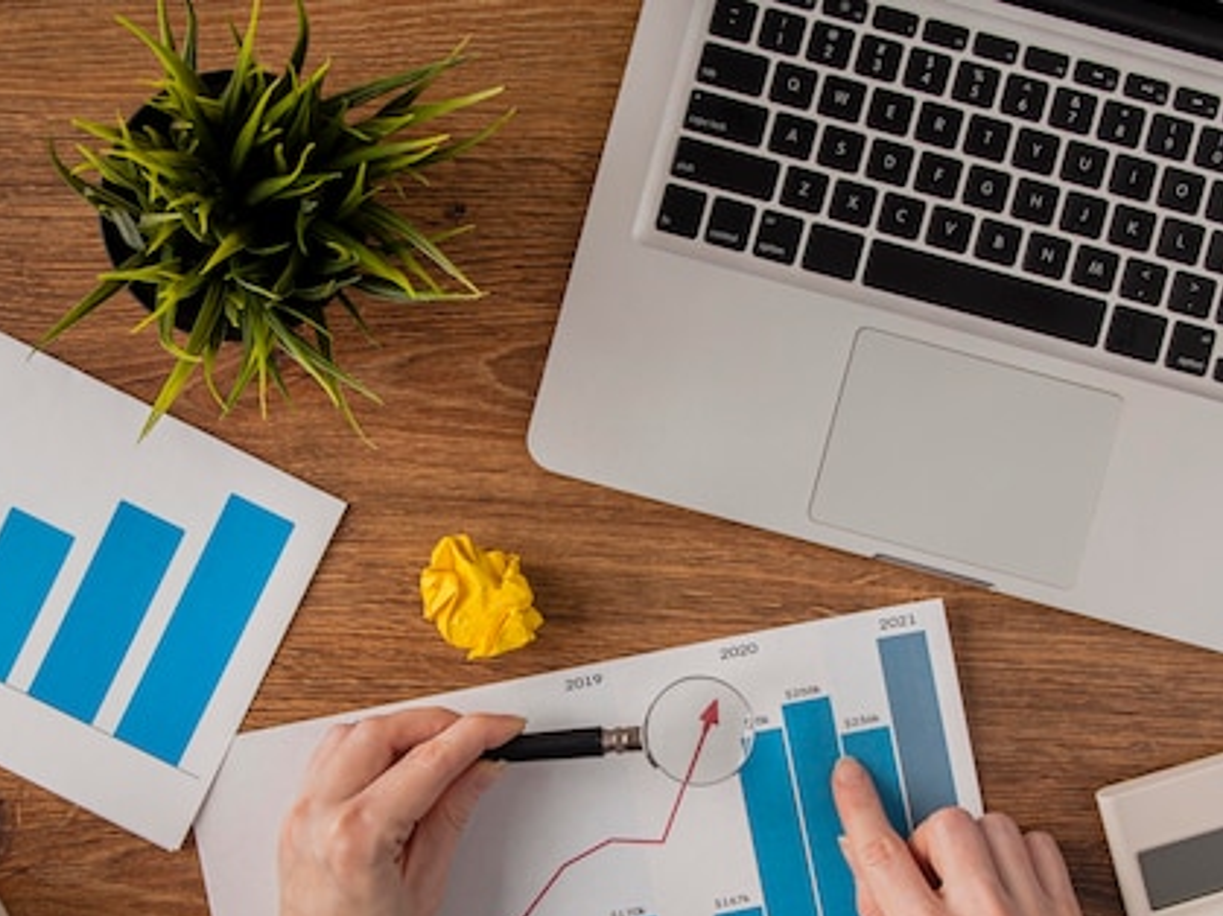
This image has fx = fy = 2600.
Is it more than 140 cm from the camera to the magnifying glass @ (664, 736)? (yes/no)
no

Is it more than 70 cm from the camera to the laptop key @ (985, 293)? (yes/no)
yes

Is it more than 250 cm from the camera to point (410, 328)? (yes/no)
no

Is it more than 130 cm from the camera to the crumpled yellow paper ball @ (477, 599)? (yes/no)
no

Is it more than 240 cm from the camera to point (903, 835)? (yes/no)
no

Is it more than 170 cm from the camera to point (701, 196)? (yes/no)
no

